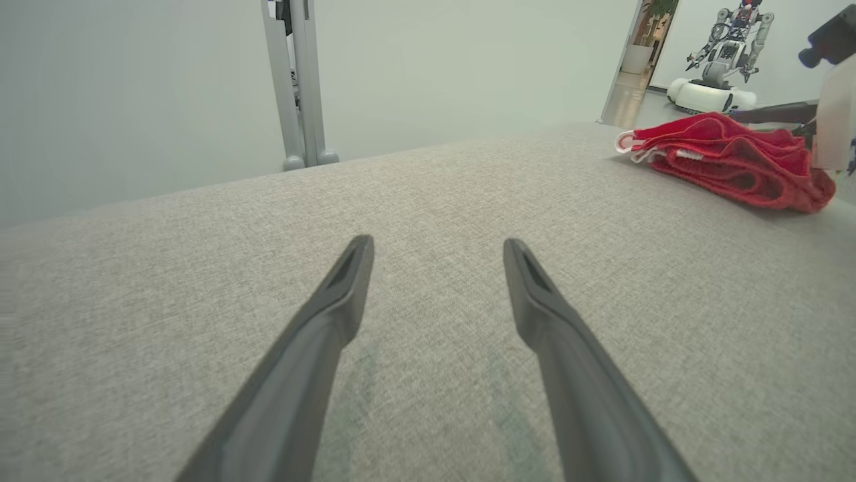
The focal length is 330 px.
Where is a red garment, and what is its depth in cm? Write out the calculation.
Location: (750, 166)
Edge pixels: (725, 196), (743, 126)
Apparent size = sqrt((743 - 725)^2 + (196 - 126)^2) = 72 px
Actual size: about 5.9 cm
Depth = focal length * actual size / apparent size = 330 * 5.9 / 72 = 27.0 cm
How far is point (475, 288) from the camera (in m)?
0.154
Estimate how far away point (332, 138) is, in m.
0.657
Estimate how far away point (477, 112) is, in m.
0.849
